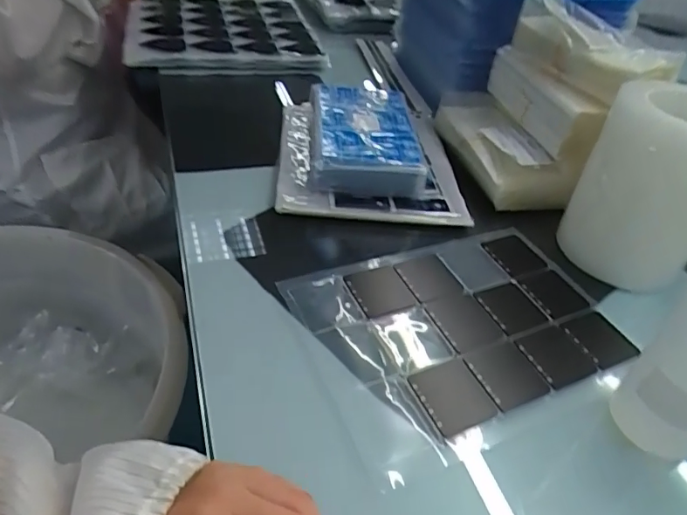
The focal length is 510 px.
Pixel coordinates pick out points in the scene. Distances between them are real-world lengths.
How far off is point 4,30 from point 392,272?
593 millimetres

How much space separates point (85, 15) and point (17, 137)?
23.0 cm

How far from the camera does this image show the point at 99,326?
74.9cm

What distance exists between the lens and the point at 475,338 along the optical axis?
1.394ft

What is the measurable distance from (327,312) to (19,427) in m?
0.227

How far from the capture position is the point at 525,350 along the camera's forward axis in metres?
0.410

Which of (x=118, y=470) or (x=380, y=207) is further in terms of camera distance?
(x=380, y=207)

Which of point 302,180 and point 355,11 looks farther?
point 355,11

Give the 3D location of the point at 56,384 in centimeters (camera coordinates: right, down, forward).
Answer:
(-37.6, 16.7, 67.9)

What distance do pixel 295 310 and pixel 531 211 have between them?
0.304 meters

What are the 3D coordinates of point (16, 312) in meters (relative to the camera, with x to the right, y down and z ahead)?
(-0.487, 0.081, 0.772)

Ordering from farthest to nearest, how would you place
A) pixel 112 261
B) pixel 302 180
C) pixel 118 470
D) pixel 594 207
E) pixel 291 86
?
1. pixel 291 86
2. pixel 112 261
3. pixel 302 180
4. pixel 594 207
5. pixel 118 470

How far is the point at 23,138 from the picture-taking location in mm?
820

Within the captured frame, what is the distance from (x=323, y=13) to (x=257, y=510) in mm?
799

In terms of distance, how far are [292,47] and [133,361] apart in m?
0.524

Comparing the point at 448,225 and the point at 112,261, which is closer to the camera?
the point at 448,225

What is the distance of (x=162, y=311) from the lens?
0.709 metres

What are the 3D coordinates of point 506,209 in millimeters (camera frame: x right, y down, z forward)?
(185, -54, 565)

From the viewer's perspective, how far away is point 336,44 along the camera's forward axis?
964mm

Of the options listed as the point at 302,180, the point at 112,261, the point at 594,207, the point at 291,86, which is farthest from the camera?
the point at 291,86

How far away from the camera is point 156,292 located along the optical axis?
0.712 metres

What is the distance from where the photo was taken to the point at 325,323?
41.0 centimetres

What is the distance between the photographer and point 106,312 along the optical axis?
74.8cm
